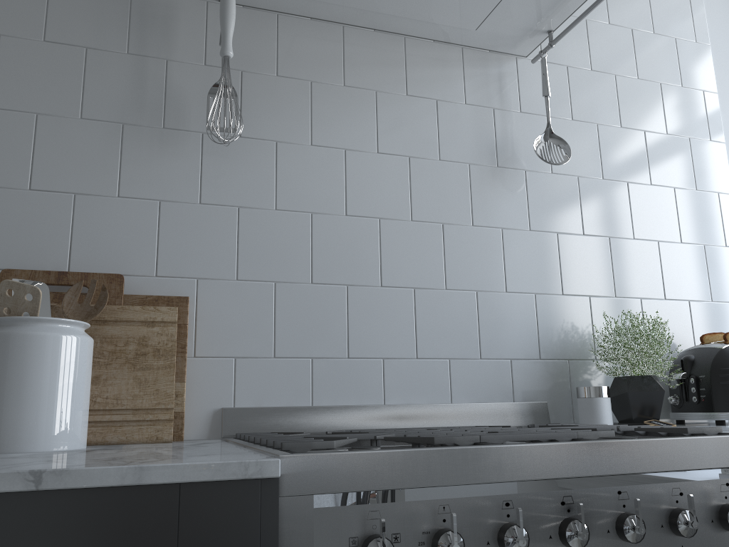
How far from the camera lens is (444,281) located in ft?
5.03

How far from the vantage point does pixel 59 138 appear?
1.31 meters

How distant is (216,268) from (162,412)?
330mm

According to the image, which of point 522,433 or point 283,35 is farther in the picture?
point 283,35

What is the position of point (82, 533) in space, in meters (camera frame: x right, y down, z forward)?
(-0.29, 0.27, 0.64)

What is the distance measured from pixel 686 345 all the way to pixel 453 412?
0.74 metres

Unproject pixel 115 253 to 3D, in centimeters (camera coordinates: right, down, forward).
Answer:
(-51, -4, 130)

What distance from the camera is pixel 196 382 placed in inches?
51.1

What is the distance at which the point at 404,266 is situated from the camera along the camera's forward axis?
59.3 inches

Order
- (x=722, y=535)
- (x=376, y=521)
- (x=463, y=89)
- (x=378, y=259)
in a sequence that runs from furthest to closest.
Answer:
1. (x=463, y=89)
2. (x=378, y=259)
3. (x=722, y=535)
4. (x=376, y=521)

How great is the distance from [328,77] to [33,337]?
0.92 m

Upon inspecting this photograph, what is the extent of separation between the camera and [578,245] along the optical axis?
168 centimetres

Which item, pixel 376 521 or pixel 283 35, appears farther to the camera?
pixel 283 35

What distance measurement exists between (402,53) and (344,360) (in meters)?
0.80

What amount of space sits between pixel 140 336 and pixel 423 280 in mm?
655

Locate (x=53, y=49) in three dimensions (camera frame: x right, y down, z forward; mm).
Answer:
(-663, -478, 1347)

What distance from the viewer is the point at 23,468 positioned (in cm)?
66

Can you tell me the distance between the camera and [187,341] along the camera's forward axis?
128 cm

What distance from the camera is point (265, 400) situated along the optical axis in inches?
52.6

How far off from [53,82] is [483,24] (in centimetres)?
102

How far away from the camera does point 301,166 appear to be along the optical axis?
1.47m

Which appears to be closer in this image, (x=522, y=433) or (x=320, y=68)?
(x=522, y=433)

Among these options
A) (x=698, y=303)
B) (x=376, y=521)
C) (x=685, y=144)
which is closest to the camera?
(x=376, y=521)
